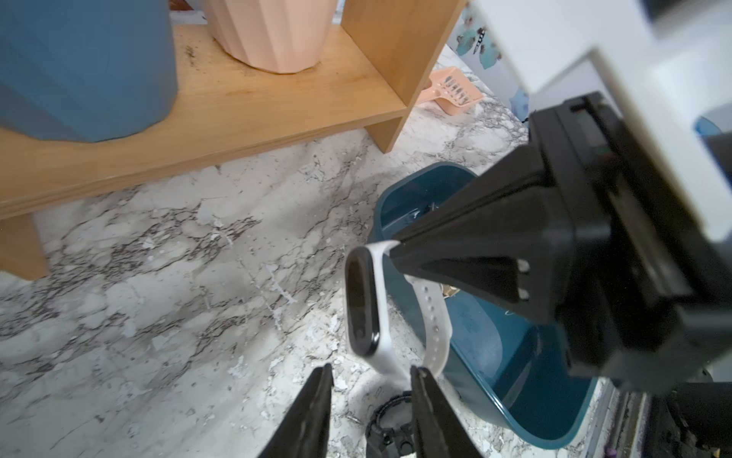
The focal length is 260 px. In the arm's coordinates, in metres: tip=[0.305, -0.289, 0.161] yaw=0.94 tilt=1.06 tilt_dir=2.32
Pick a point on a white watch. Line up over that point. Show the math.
White watch: at (367, 315)
Where the gripper would land: (314, 394)
Error right in the picture ≈ -0.001 m
Error up in the picture ≈ 0.022 m
Picture right, in the arm's axes = (cos(yaw), sin(yaw)) = (cos(0.94), sin(0.94)) = (0.590, 0.808)
Picture up, in the arm's axes = (-sin(yaw), cos(yaw)) = (-0.808, 0.590)
Move = error right * picture right + error up * picture up = -0.001 * (0.590, 0.808) + 0.022 * (-0.808, 0.590) = (-0.018, 0.012) m
New position = tip + move = (0.305, -0.289) + (-0.018, 0.012) = (0.287, -0.277) m
Distance to move = sqrt((-0.018)^2 + 0.012^2) = 0.022 m
Lined up already (within 0.02 m)? 0.022 >= 0.02, so no
